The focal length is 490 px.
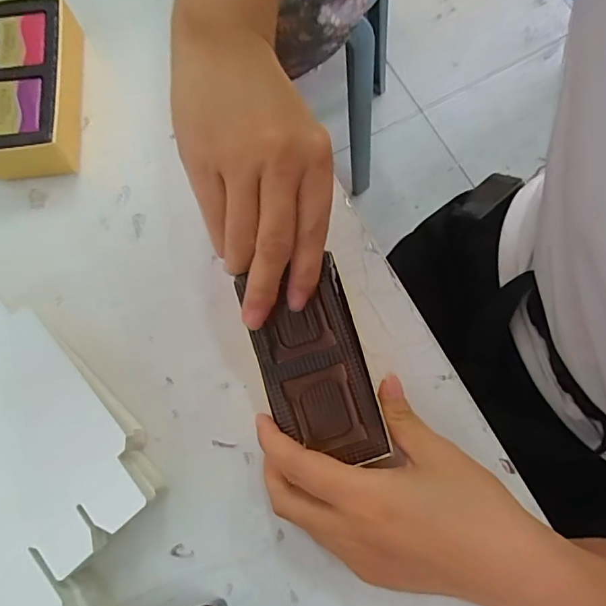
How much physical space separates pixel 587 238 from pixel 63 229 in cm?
32.2

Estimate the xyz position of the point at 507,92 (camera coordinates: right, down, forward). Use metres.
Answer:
(0.476, -0.485, 1.184)

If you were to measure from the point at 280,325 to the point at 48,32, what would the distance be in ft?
0.843

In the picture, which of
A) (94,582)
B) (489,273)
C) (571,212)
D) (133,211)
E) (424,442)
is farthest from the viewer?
(489,273)

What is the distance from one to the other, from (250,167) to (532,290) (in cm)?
27.5

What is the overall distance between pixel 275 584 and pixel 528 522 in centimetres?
13.3

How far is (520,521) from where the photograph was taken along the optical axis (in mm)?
204

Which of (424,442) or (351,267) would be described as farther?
(351,267)

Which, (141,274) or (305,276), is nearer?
(305,276)

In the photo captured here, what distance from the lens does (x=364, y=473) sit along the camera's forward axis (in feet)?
0.703

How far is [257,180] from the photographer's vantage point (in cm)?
21.6

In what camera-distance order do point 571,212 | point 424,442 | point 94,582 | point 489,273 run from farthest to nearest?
point 489,273 > point 571,212 > point 94,582 > point 424,442

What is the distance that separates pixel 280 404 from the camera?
24.6cm

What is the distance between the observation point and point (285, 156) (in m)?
0.216

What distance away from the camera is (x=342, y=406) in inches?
9.75

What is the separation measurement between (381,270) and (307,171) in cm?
10.0

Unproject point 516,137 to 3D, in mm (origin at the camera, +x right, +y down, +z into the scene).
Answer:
(474, -361, 1120)

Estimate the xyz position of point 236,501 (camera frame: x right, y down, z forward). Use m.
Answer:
(-0.037, 0.112, 0.267)

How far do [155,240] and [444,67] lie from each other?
1.107 metres

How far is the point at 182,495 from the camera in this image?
26.8 centimetres

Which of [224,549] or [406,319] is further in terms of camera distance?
[406,319]

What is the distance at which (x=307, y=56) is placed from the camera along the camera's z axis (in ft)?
2.457

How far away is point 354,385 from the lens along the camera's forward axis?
0.819ft
